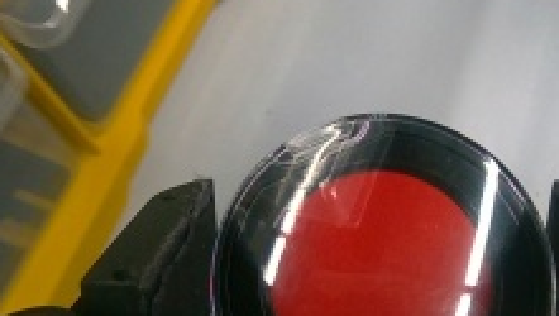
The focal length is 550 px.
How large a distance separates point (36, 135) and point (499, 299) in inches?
6.35

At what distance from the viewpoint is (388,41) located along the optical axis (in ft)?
0.891

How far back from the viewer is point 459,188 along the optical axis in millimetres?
84

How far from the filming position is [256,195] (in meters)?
0.087

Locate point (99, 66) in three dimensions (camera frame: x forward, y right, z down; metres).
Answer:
(0.210, -0.065, -0.033)

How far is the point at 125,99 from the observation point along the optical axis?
235 mm

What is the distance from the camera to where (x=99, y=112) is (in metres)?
0.221

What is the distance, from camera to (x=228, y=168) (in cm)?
25.0

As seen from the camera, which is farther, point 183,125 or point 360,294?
point 183,125

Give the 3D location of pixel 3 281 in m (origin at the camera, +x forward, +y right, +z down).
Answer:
(0.203, -0.097, 0.044)

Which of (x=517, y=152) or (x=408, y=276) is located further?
(x=517, y=152)

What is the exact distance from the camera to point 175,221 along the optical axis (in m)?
0.084

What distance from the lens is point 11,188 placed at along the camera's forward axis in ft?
0.620

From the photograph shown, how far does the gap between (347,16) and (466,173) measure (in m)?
0.208

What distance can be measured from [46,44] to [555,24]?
234 mm

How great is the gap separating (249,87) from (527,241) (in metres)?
0.198

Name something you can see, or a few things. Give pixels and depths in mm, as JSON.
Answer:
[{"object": "organizer", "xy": [112, 120], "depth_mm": 231}, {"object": "disc", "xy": [383, 284], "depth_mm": 81}]

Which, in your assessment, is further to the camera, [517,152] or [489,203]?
[517,152]
